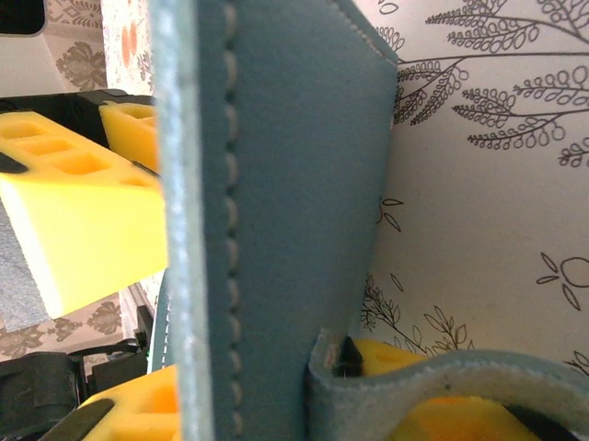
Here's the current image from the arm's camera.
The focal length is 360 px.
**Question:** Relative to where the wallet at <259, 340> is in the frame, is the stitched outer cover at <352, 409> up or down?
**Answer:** Down

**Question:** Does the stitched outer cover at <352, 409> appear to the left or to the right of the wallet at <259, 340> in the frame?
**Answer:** Right

